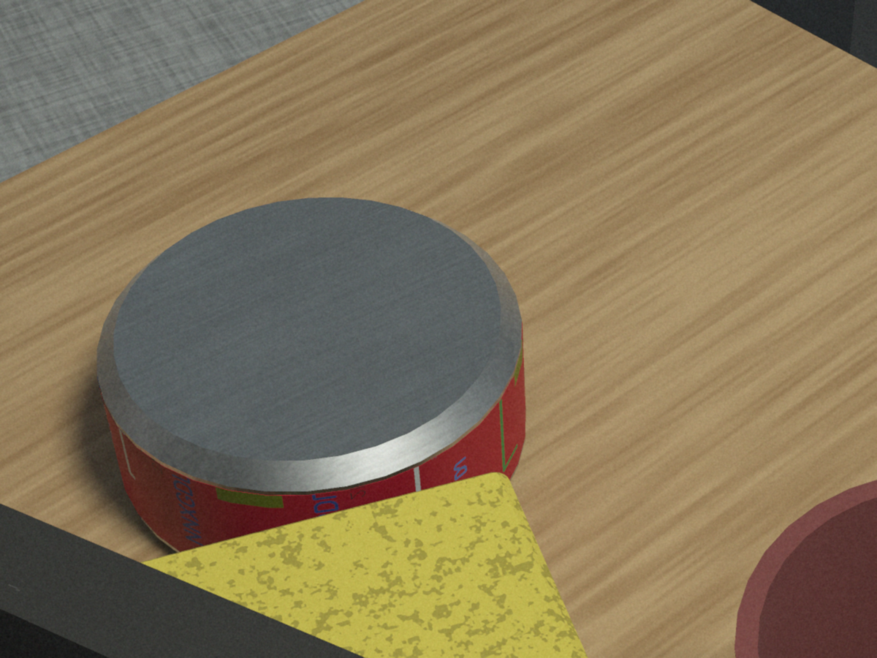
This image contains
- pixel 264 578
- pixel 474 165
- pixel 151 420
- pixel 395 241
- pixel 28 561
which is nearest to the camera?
pixel 28 561

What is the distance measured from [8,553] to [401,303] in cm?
16.5

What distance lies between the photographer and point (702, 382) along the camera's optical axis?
1.364 feet

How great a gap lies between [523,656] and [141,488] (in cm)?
9.4

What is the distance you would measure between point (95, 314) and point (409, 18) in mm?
134

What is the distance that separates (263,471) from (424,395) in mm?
34

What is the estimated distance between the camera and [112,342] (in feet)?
1.259

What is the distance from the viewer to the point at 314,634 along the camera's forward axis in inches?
12.96

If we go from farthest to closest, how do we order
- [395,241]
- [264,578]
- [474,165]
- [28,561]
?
1. [474,165]
2. [395,241]
3. [264,578]
4. [28,561]

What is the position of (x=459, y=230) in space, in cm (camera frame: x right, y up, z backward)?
(0.5, 2.3, -45.7)

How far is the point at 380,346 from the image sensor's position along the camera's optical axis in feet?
1.241

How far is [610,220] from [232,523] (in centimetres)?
13.6

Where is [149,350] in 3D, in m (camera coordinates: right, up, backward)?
(-0.057, -0.004, -0.381)

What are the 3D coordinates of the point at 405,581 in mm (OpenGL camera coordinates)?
(-6, -44, -337)

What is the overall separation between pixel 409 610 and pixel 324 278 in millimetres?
87

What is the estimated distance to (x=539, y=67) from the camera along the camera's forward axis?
504 millimetres

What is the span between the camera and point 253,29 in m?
0.525

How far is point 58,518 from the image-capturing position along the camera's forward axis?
1.303ft

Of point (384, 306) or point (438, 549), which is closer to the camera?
point (438, 549)

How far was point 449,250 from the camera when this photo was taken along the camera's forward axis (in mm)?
398

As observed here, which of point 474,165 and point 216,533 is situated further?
point 474,165

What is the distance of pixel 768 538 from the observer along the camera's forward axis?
383mm
